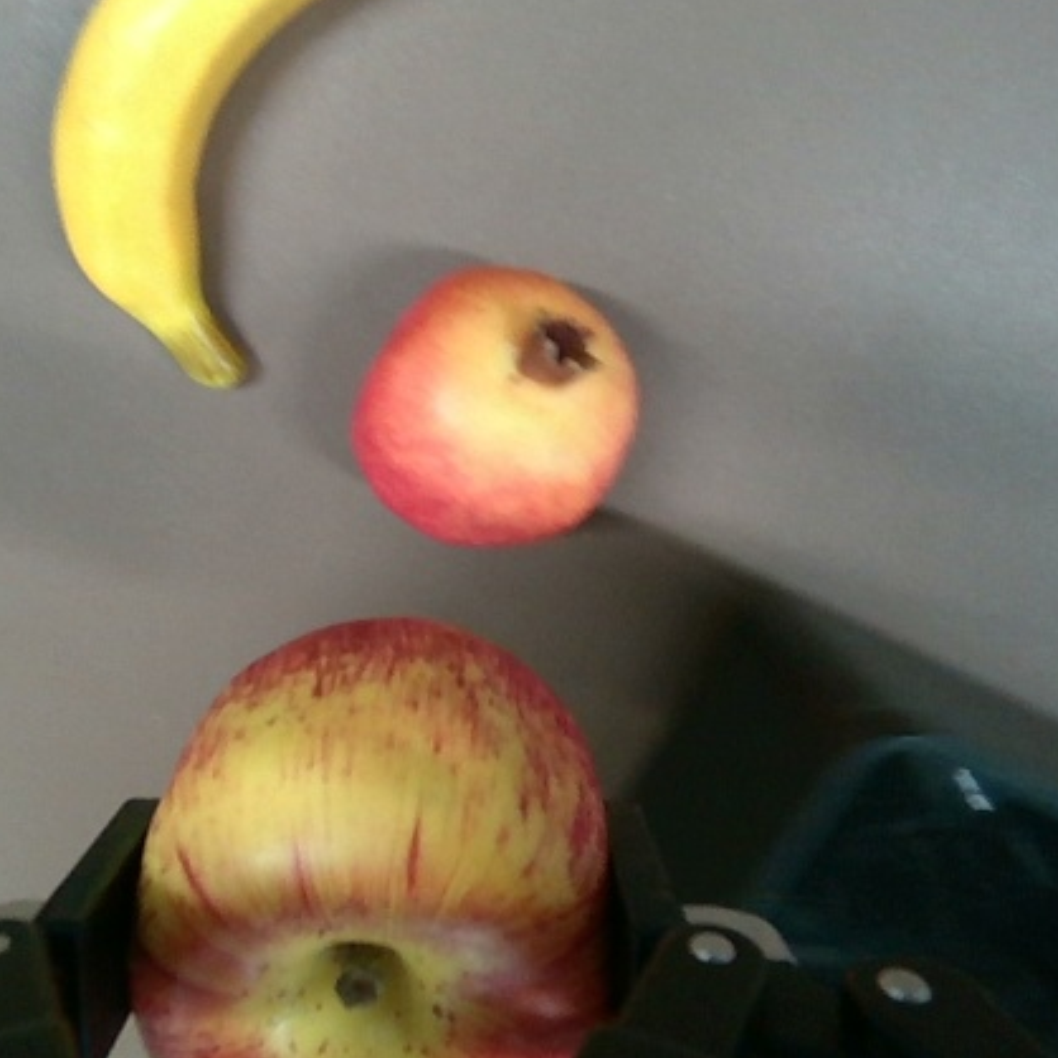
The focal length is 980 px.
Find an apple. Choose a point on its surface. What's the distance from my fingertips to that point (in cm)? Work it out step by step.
Where the fingertips would meet: at (379, 875), depth ≈ 16.4 cm
Apple: at (373, 861), depth ≈ 11.6 cm
Forward = object depth - fingertip depth = 11.6 - 16.4 = -4.8 cm
Right of the fingertips ≈ 0.2 cm
Down from the fingertips ≈ -2.0 cm
Straight-line distance = sqrt(forward^2 + right^2 + down^2) = sqrt((-4.8)^2 + 0.2^2 + (-2.0)^2) = 5.2 cm
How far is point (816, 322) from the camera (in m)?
0.301
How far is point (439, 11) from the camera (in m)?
0.282
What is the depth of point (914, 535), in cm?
32.0
